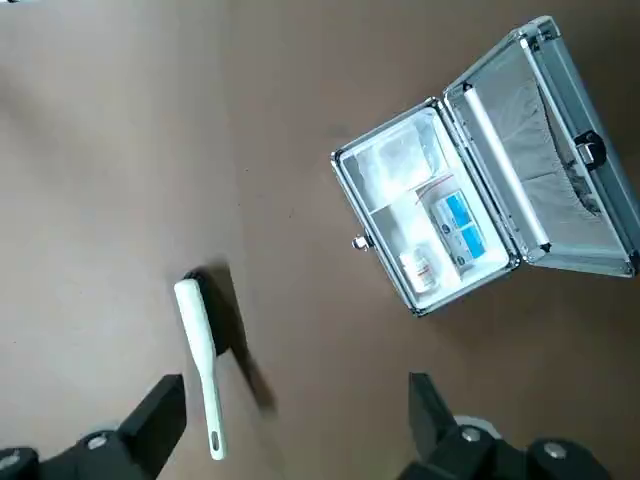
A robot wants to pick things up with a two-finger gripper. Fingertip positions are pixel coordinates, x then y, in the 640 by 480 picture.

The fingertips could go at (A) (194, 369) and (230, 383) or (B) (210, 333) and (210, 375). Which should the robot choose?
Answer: A

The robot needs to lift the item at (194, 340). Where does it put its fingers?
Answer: [[191, 361], [230, 347]]

